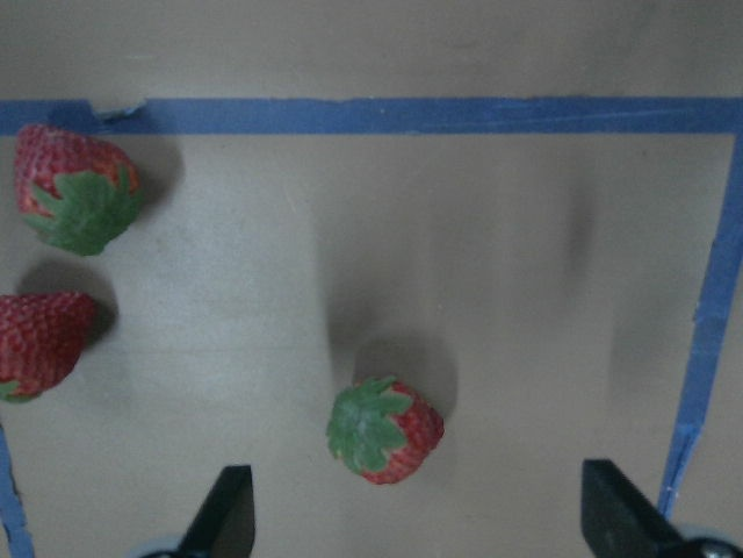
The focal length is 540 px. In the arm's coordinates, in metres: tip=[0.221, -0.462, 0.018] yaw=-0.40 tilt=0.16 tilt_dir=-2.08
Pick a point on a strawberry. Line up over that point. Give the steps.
Strawberry: pixel (386, 429)
Spot straight below the gripper: (414, 475)
Offset right in the image ≈ -0.009 m
Offset up in the image ≈ 0.018 m
Image right, in the arm's axes = (cos(yaw), sin(yaw)) = (cos(-0.40), sin(-0.40)) = (0.921, -0.389)
Image up, in the arm's axes = (-sin(yaw), cos(yaw)) = (0.389, 0.921)
Move = offset right × image right + offset up × image up = -0.009 × (0.921, -0.389) + 0.018 × (0.389, 0.921) = (-0.001, 0.020) m
Target = tip + move = (0.221, -0.462) + (-0.001, 0.020) = (0.220, -0.442) m
Length of the move = √((-0.001)² + 0.020²) = 0.02002 m
Lined up to begin with (within 0.02 m)? 0.02002 ≥ 0.02, so no
